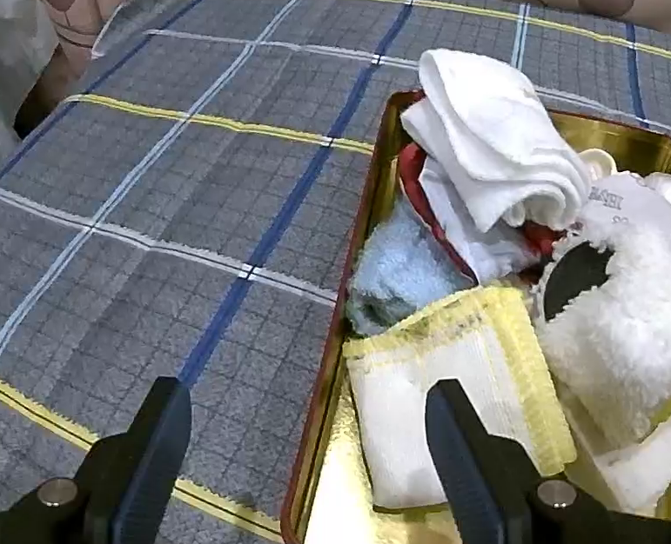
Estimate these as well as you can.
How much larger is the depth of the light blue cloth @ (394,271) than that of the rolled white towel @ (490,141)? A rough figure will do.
Something like 4 cm.
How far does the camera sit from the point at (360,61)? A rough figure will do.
I'd estimate 39 cm.
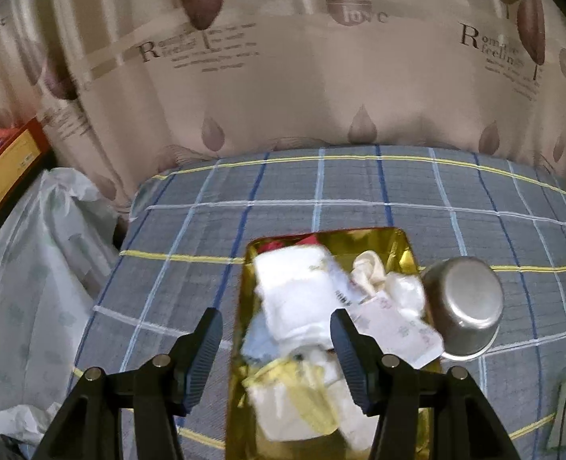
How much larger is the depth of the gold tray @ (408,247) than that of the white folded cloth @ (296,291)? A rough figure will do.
Something like 7 cm.
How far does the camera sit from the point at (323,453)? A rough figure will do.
I'd estimate 15 cm.
